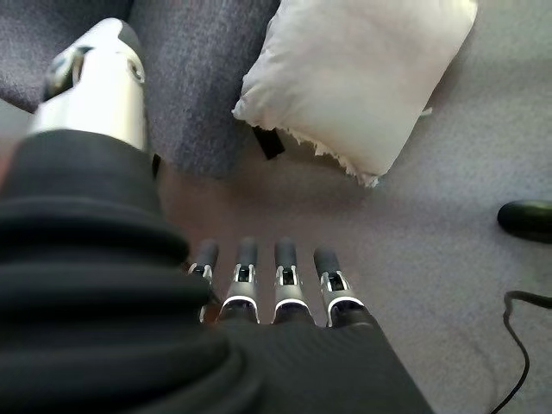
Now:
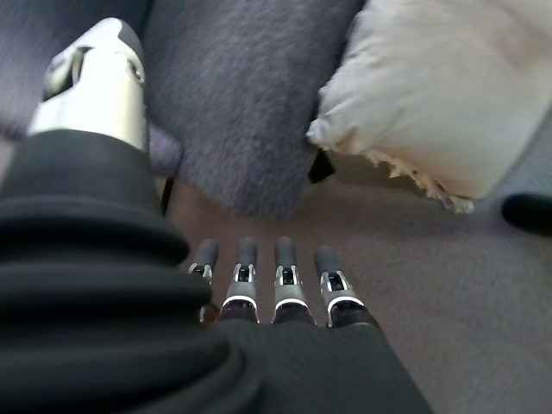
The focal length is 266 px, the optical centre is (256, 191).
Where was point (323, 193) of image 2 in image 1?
[275, 169]
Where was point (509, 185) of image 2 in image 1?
[403, 165]
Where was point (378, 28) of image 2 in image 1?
[277, 31]
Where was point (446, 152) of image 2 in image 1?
[342, 133]
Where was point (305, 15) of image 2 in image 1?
[225, 19]
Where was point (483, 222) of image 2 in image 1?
[382, 195]
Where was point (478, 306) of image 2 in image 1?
[369, 259]
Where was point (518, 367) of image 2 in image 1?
[392, 307]
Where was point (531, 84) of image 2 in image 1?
[409, 81]
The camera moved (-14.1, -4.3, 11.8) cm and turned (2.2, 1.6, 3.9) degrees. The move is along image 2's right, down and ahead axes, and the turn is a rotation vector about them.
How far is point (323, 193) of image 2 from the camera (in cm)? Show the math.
Match in image 1: (275, 169)
Lens distortion: small
Without the rotation = (275, 169) rotated by (-2.2, -1.6, -3.9) degrees = (266, 178)
Shift in x = 266 − 323 = -57 px
Pixels from centre = 266 − 256 = 10 px
Depth = (focal length × move right − pixels from centre × move ahead) ÷ shift = (266 × (-14.1) − 10 × 11.8) ÷ (-57) = (-3750.6 − 118) ÷ (-57) = -3868.6 ÷ (-57) = 67.9 cm
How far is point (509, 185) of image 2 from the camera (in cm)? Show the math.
Match in image 1: (403, 165)
Lens distortion: too large to triangulate
Depth ≈ 46.9 cm
